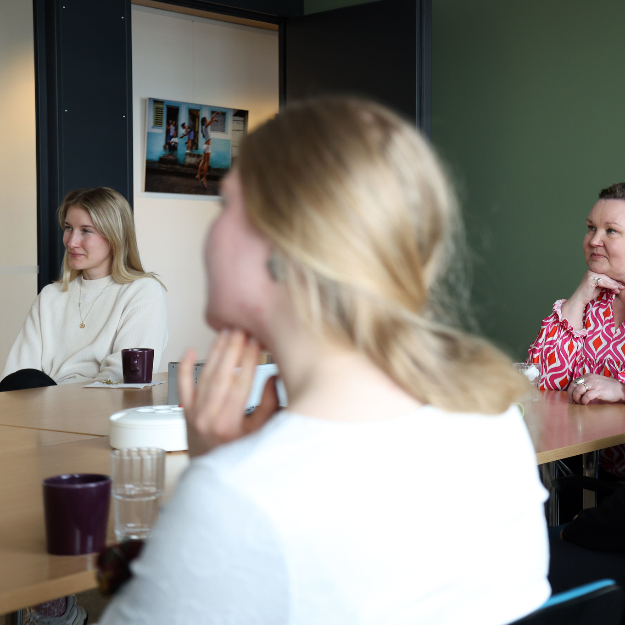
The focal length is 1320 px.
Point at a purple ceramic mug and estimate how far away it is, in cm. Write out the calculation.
Pixel: (76, 513)
Opposite edges: (70, 555), (82, 473)
Size in pixels = sqrt((82 - 70)**2 + (555 - 473)**2) = 83 px
Physical size ~ 10.1 cm
Distance = focal length * physical size / size in pixels = 1320 * 10.1 / 83 = 160.6 cm
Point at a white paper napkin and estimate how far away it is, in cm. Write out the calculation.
Pixel: (119, 386)
Opposite edges: (84, 387), (164, 383)
Size in pixels = sqrt((164 - 84)**2 + (387 - 383)**2) = 80 px
Physical size ~ 16.7 cm
Distance = focal length * physical size / size in pixels = 1320 * 16.7 / 80 = 275.6 cm
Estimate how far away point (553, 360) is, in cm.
285.9
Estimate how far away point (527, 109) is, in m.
4.094
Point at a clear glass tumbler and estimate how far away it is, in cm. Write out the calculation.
Pixel: (136, 490)
Opposite edges: (133, 538), (139, 449)
Size in pixels = sqrt((139 - 133)**2 + (538 - 449)**2) = 89 px
Physical size ~ 11.5 cm
Distance = focal length * physical size / size in pixels = 1320 * 11.5 / 89 = 170.6 cm
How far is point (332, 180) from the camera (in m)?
1.346
